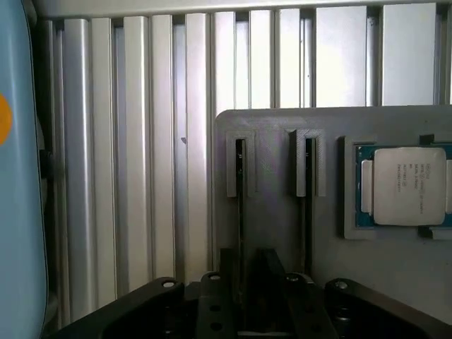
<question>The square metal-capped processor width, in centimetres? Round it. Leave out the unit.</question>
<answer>4</answer>
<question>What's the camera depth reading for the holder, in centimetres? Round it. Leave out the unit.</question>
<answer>17</answer>
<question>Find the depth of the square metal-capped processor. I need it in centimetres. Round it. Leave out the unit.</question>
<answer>15</answer>
